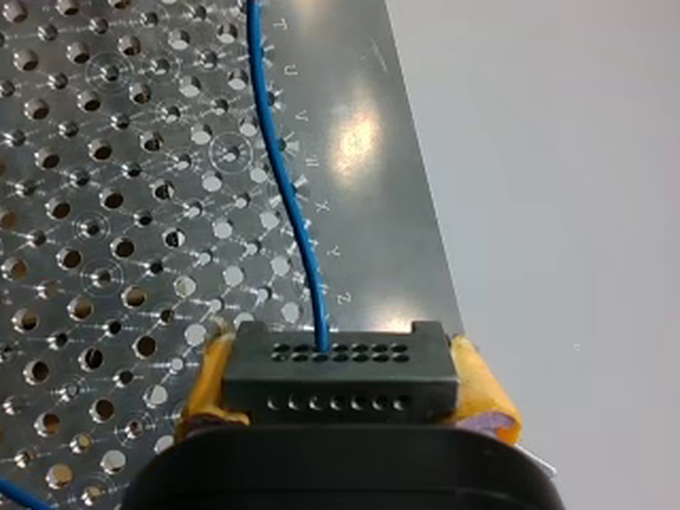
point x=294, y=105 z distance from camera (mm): 275
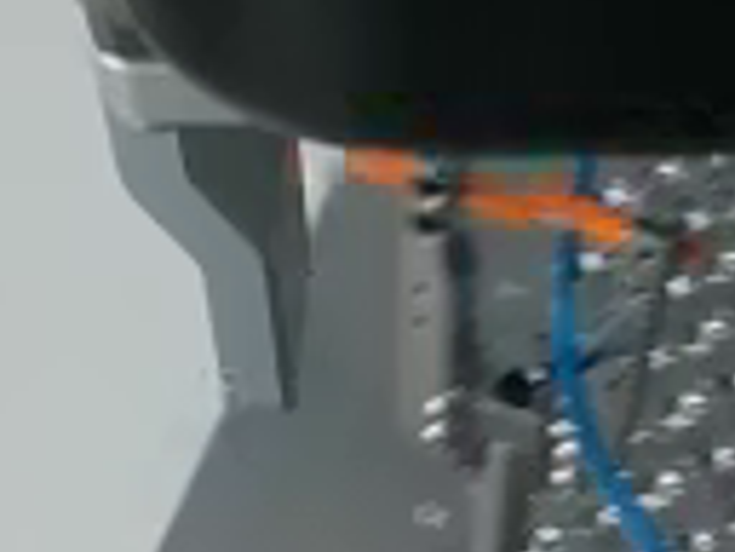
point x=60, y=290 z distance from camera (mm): 401
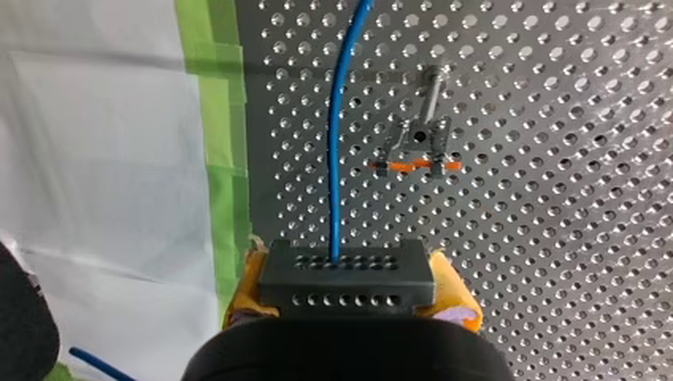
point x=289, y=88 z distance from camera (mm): 384
